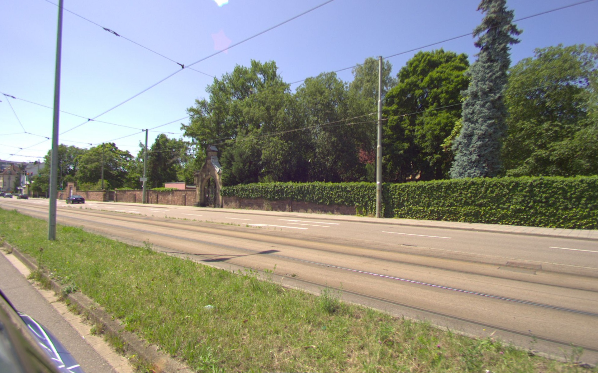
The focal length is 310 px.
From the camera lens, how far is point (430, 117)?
114 ft

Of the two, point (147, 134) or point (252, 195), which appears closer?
point (252, 195)

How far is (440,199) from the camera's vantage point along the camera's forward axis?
725 inches

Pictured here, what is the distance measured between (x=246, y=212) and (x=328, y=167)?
35.3 ft

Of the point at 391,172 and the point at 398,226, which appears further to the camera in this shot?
the point at 391,172

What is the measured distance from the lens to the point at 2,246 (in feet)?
27.1

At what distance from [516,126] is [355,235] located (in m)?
19.3

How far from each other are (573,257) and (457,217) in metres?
9.97

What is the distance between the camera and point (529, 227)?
565 inches

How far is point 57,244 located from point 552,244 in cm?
1431

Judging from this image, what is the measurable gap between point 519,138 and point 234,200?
24.8 metres

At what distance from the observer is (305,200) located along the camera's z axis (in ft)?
82.8

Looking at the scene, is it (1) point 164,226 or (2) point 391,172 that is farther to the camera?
(2) point 391,172

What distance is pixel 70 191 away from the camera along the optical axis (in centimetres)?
6925

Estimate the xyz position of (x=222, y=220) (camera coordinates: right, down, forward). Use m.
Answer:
(-4.56, 2.15, 19.79)

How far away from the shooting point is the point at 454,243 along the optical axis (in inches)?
411

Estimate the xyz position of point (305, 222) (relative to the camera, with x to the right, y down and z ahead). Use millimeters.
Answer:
(659, 2079, 17856)

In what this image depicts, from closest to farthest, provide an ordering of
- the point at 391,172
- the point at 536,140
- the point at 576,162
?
the point at 576,162 → the point at 536,140 → the point at 391,172

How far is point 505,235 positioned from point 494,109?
857 centimetres

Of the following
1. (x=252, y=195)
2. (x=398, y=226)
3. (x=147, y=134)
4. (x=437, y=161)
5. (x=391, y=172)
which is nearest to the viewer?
(x=398, y=226)

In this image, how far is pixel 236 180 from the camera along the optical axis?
3212 cm

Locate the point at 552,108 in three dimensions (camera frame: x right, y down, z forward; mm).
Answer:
(18238, -5328, 21918)

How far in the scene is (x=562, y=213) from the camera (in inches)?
582
